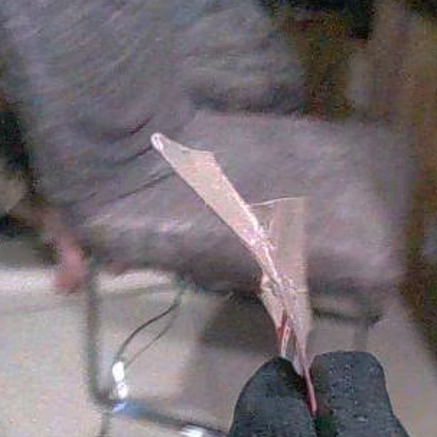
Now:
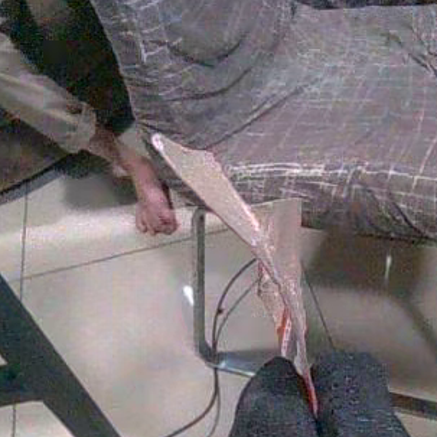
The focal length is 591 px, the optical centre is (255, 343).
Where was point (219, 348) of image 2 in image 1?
[112, 394]
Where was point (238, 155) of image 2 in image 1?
[125, 211]
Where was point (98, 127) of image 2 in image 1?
[26, 194]
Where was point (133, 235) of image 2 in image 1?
[46, 293]
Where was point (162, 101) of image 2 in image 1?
[61, 161]
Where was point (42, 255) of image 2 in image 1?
out of view
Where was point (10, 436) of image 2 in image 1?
out of view
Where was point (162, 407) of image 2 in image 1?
out of view
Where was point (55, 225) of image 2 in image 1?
out of view
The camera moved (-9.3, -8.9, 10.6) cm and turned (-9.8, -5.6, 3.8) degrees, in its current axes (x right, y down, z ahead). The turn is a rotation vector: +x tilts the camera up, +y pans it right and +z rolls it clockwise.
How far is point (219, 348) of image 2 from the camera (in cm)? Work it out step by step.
Match in image 1: (112, 394)
Lens distortion: small
With the camera's turn undone = (112, 394) rotated by (9.8, 5.6, -3.8) degrees = (172, 300)
Parallax in y = 300 − 348 = -48 px
Pixels from centre = 300 − 343 = -43 px
Depth = (focal length × move down − pixels from centre × move ahead) ÷ parallax = (591 × (-8.9) − (-43) × 10.6) ÷ (-48) = (-5259.9 − (-455.8)) ÷ (-48) = -4804.1 ÷ (-48) = 100.1 cm
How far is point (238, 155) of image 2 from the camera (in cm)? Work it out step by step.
Match in image 1: (125, 211)
Lens distortion: small
With the camera's turn undone = (125, 211) rotated by (9.8, 5.6, -3.8) degrees = (167, 111)
Parallax in x = 167 − 238 = -71 px
Pixels from centre = 167 − 255 = -88 px
Depth = (focal length × move right − pixels from centre × move ahead) ÷ parallax = (591 × (-9.3) − (-88) × 10.6) ÷ (-71) = (-5496.3 − (-932.8)) ÷ (-71) = -4563.5 ÷ (-71) = 64.3 cm
